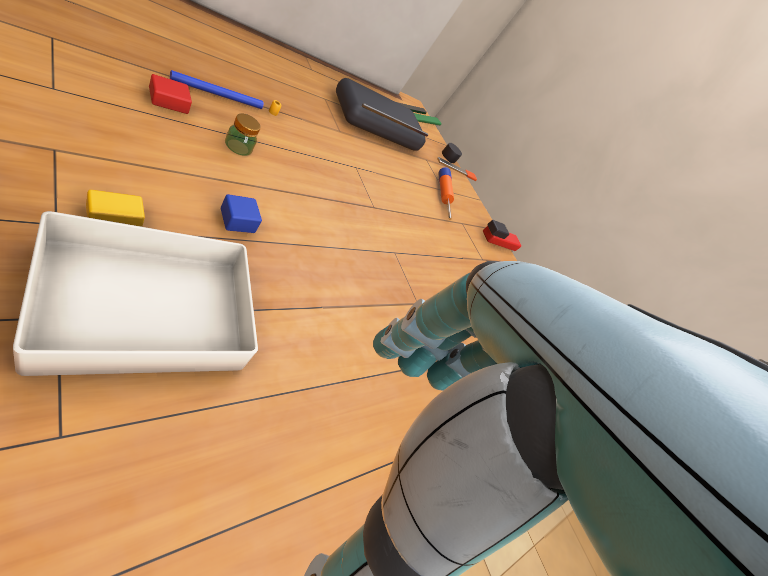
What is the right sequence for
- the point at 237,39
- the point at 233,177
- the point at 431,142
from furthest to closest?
the point at 431,142 > the point at 237,39 > the point at 233,177

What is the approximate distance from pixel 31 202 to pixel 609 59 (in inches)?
86.22

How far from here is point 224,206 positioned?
617mm

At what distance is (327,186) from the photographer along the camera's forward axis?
0.841m

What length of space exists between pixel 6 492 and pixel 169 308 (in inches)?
8.84

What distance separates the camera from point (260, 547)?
41.1 cm

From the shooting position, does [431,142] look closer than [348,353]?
No

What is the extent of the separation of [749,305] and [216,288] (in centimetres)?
182.3

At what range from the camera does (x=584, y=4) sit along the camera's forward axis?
6.132 feet

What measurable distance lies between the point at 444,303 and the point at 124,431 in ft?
1.318

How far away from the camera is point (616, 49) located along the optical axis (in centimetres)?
176.5

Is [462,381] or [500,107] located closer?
[462,381]

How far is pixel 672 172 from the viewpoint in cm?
160.9

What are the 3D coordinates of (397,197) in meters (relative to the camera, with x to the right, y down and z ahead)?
(0.035, -0.231, 0.990)

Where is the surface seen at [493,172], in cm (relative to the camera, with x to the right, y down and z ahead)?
(63.5, -67.0, 224.4)

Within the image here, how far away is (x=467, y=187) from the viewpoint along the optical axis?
4.259 ft

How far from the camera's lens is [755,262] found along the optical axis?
142.2cm

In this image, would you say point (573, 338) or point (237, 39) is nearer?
point (573, 338)

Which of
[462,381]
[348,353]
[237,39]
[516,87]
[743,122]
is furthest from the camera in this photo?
[516,87]

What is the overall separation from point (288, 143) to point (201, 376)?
0.565m

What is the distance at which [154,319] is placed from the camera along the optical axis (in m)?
0.473

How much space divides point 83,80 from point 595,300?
0.818 metres

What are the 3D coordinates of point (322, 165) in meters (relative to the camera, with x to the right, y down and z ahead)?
(-0.139, -0.277, 0.875)
